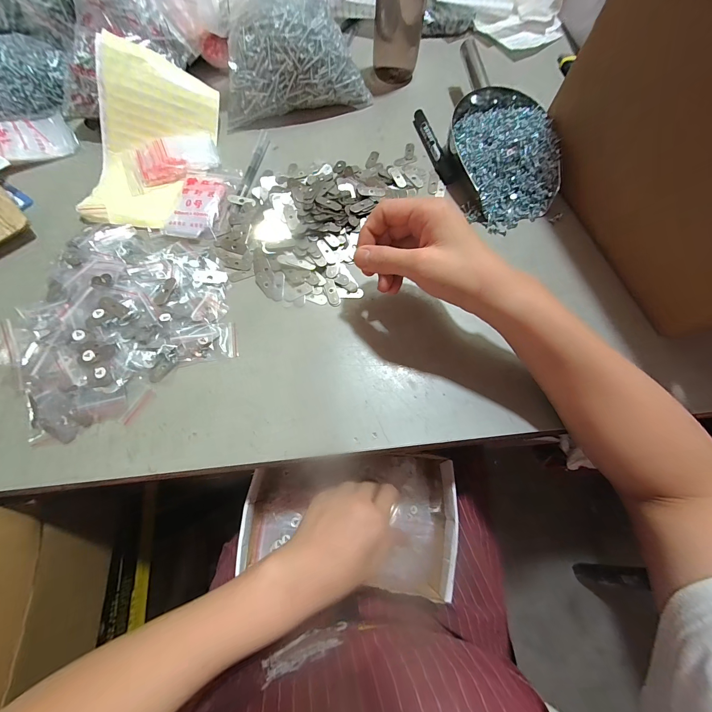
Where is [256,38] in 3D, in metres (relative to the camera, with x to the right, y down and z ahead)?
(-0.120, -0.383, 0.366)

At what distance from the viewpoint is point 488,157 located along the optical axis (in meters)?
0.371

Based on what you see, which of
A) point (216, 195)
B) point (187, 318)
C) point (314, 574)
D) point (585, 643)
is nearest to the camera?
point (314, 574)

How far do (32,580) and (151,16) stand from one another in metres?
0.662

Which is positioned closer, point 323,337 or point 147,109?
point 323,337

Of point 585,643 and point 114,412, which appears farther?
point 585,643

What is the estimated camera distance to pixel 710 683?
0.166m

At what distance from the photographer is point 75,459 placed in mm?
267

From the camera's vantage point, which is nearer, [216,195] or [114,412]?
[114,412]

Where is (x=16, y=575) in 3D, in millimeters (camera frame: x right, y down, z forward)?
(-311, 201, 279)

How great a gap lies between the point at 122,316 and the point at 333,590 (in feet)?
1.023

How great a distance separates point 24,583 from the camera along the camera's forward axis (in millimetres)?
284

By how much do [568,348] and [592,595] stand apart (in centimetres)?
109.6

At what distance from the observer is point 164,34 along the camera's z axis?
1.303ft

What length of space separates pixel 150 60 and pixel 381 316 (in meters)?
0.415

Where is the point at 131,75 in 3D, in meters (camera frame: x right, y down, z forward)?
(-0.262, -0.328, 0.355)

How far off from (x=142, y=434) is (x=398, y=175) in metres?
0.408

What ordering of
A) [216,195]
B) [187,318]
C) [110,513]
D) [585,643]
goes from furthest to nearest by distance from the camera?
[585,643], [110,513], [216,195], [187,318]

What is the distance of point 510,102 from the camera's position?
0.395m

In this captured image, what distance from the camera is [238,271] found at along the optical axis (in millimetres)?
339

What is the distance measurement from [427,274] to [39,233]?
1.451 ft

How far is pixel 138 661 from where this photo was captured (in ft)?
0.742

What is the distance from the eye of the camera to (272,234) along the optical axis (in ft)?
1.126
